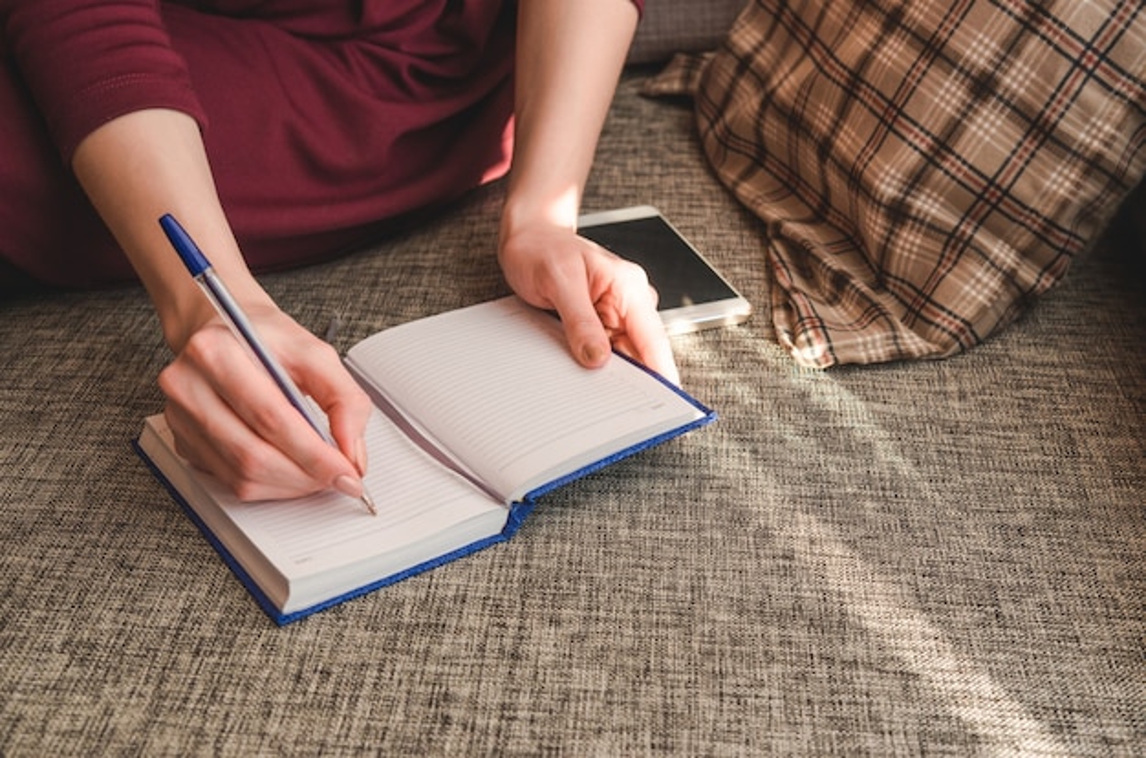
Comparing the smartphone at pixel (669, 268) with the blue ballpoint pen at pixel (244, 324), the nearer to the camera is the blue ballpoint pen.
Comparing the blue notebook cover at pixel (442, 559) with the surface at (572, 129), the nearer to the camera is the blue notebook cover at pixel (442, 559).
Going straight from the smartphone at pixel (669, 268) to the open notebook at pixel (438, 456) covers 21.6 cm.
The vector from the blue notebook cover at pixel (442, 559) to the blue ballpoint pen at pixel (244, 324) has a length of 13.7 cm.
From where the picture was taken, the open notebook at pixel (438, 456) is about 84.3 cm away.
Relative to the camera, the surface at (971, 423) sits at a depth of 89.7 cm.
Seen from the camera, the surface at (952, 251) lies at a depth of 94.9 cm.
